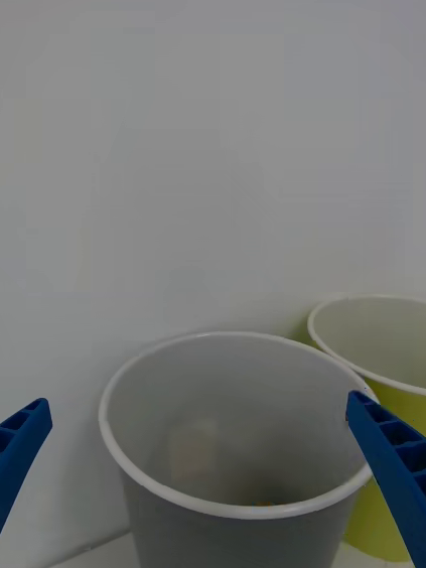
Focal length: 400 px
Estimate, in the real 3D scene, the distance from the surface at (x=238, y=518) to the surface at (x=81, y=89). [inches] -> approx 11.5 in
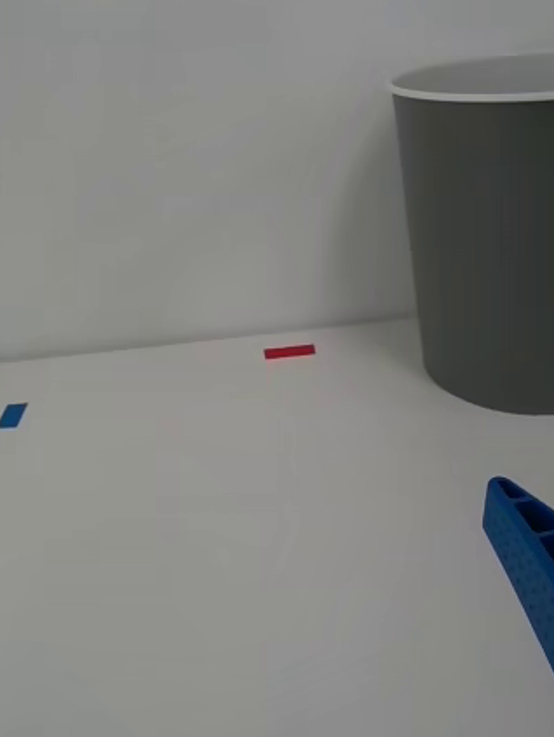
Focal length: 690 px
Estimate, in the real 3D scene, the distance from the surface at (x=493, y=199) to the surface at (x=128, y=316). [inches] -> approx 13.9 in
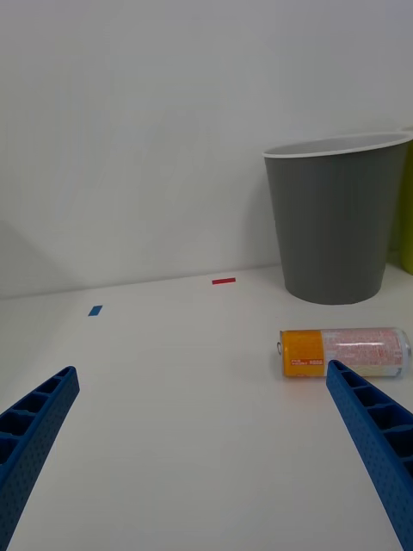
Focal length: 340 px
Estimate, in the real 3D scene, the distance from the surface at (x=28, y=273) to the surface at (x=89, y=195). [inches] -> approx 8.8 in
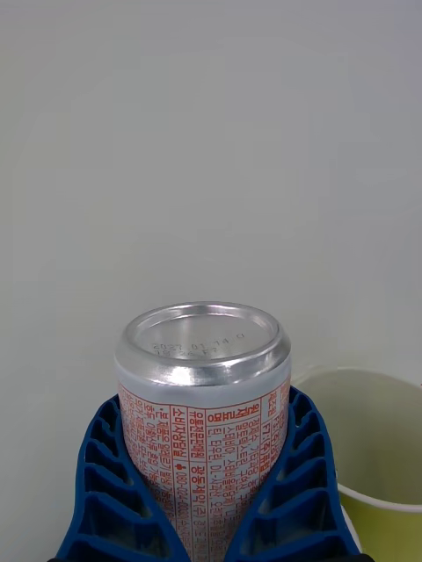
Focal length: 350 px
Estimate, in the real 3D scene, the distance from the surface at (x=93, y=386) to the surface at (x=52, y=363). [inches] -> approx 1.6 in
